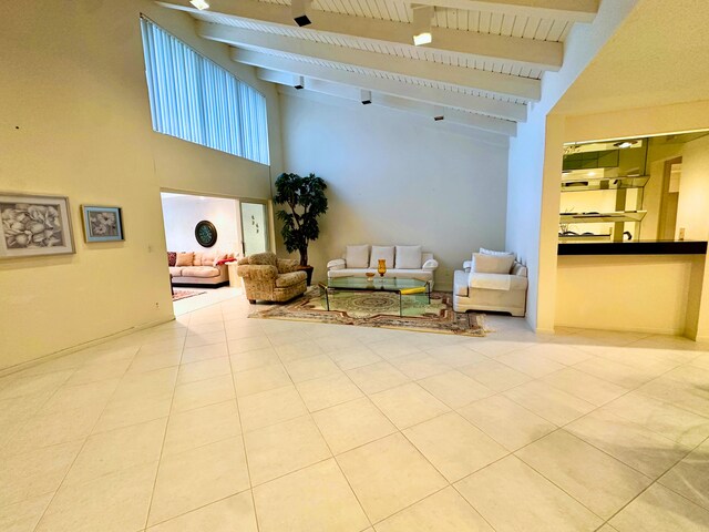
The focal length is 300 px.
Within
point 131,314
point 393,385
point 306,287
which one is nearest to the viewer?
point 393,385

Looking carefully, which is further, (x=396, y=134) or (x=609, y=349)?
(x=396, y=134)

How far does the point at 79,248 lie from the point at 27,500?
112 inches

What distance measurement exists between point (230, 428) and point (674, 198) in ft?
17.6

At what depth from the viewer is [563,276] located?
379cm

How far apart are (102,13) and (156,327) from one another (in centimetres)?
400

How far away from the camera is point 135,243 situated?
4.16 meters

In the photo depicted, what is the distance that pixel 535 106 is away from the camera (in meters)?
3.78

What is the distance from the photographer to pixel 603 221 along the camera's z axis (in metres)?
4.16

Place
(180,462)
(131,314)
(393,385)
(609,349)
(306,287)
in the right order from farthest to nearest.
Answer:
1. (306,287)
2. (131,314)
3. (609,349)
4. (393,385)
5. (180,462)

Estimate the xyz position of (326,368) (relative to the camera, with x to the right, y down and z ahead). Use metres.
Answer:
(-0.27, 0.99, 2.92)

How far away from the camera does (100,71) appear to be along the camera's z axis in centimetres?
362

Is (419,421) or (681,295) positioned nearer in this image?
(419,421)

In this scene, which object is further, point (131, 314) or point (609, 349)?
point (131, 314)

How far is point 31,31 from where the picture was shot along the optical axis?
3.04m

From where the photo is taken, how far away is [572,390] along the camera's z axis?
2.43 metres

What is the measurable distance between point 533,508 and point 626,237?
14.0 feet

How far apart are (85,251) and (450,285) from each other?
6.12 m

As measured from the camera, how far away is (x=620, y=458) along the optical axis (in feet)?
5.72

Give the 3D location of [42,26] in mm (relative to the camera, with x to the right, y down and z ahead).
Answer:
(-3216, -2473, 3109)

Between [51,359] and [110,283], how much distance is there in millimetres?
995

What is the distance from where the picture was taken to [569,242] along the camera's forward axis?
4.04 m

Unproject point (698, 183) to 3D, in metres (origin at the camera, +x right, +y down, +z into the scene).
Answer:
(3.87, -0.93, 3.39)
